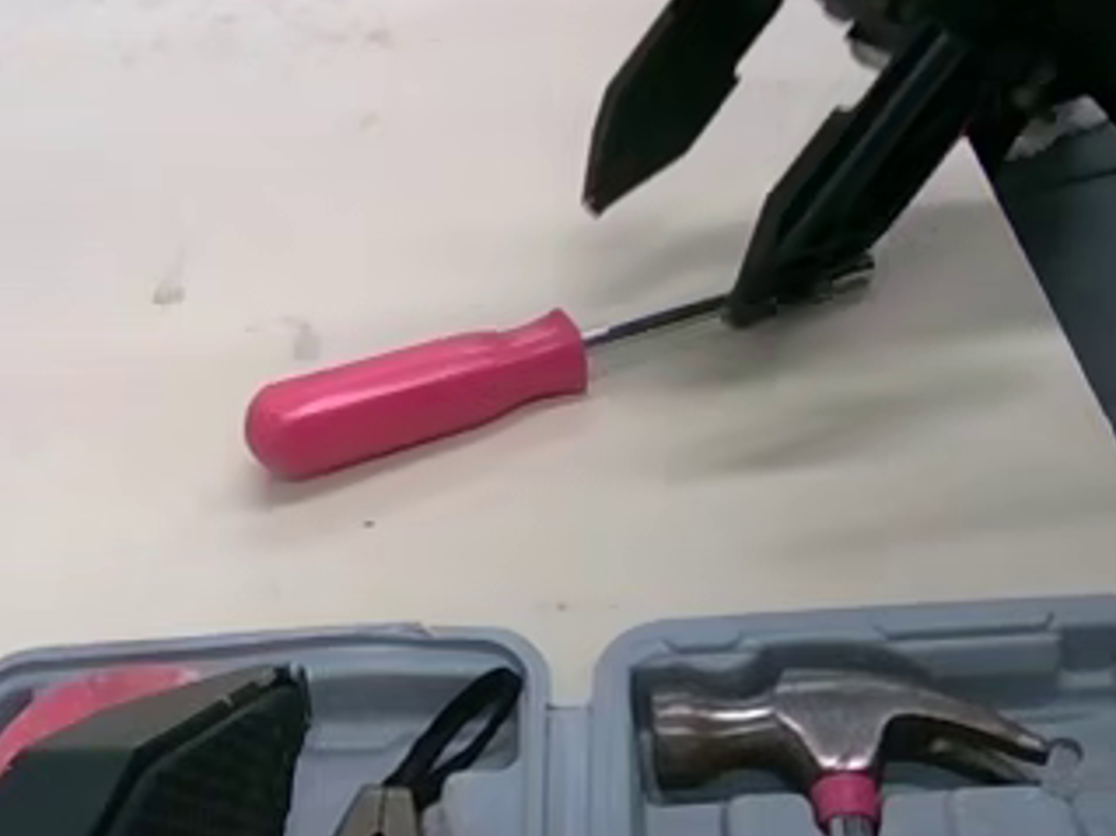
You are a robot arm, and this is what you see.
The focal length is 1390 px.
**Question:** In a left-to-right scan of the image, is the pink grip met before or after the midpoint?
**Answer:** before

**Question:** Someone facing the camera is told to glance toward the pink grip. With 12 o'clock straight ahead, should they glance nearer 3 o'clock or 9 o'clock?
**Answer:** 3 o'clock

